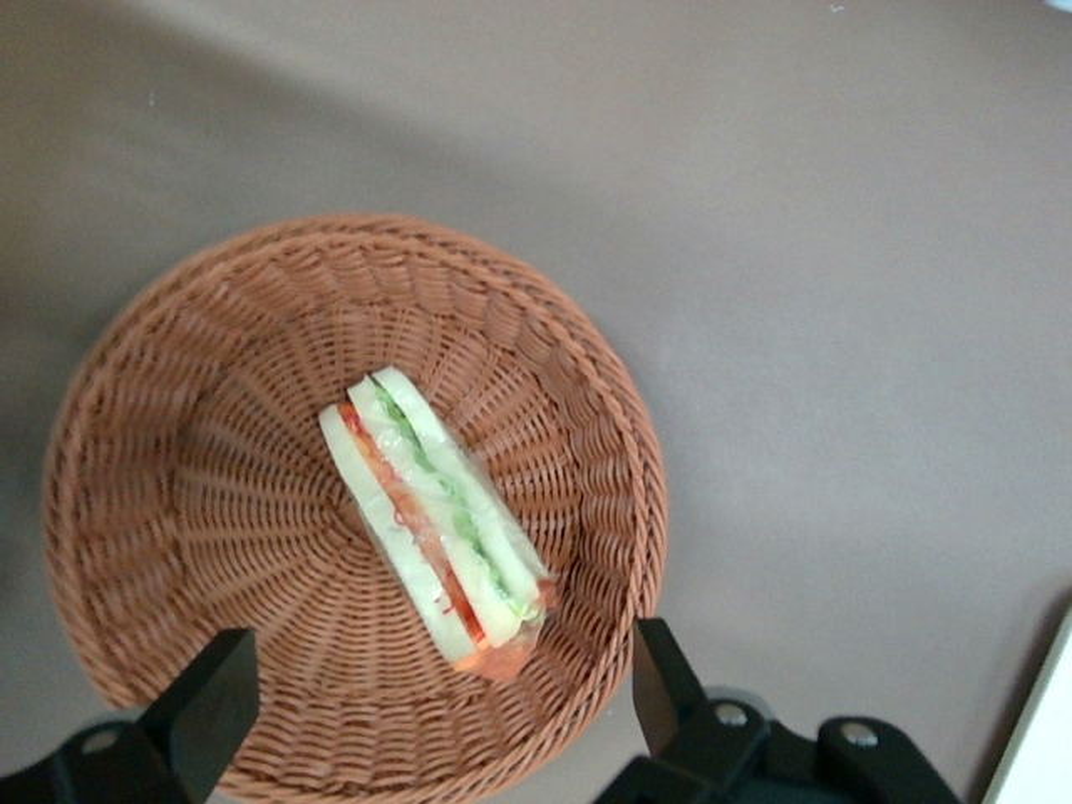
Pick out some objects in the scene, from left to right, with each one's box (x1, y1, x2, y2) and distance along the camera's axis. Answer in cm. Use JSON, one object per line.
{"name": "brown wicker basket", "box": [44, 216, 667, 802], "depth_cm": 34.0}
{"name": "wrapped sandwich", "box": [320, 367, 556, 680], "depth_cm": 24.7}

